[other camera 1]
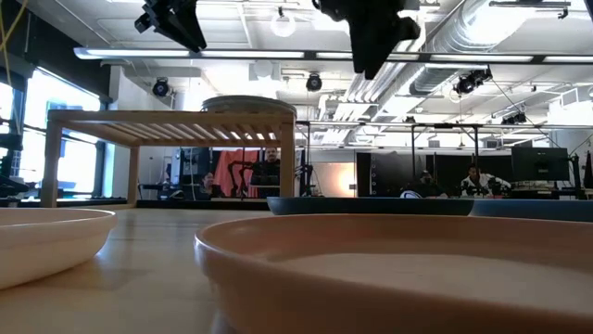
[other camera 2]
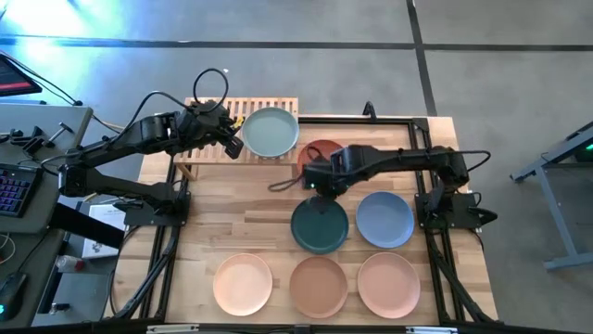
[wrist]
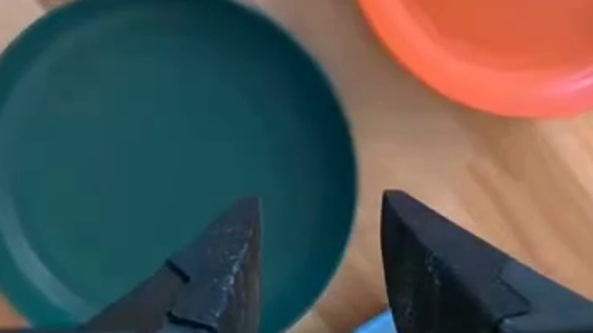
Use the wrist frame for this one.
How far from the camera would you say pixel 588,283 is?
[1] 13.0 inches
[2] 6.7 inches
1
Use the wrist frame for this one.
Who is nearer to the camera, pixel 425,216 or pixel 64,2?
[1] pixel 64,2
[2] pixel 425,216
2
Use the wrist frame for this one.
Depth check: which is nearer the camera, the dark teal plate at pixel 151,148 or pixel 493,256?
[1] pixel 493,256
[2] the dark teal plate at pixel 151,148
1
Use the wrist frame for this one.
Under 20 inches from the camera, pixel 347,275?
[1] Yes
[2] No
1
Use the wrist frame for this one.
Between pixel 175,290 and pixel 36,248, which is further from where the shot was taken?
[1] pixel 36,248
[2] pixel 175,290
1
